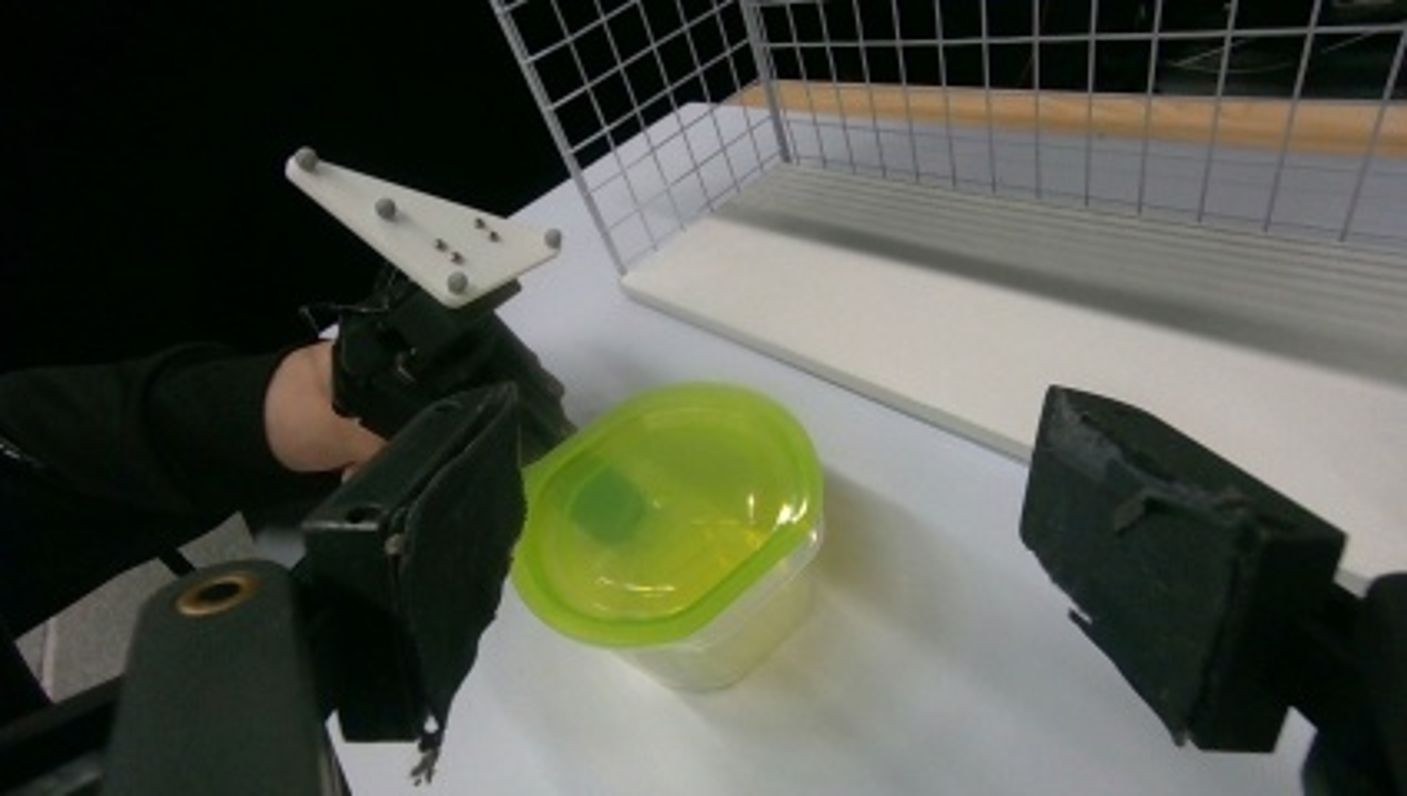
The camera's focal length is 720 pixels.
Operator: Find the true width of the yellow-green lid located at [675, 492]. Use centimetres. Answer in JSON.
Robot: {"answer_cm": 10}
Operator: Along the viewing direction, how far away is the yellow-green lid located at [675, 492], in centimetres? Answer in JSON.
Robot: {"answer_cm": 25}
